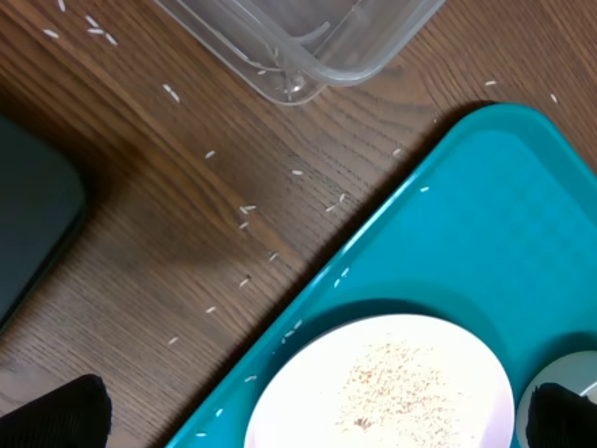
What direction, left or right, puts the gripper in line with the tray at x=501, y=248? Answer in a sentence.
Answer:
It's right for the tray.
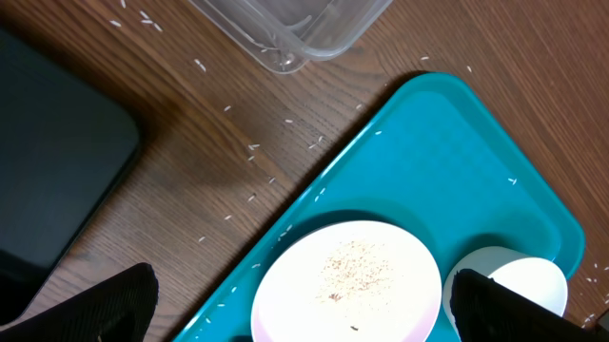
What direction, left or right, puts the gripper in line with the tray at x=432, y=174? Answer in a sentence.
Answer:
It's right for the tray.
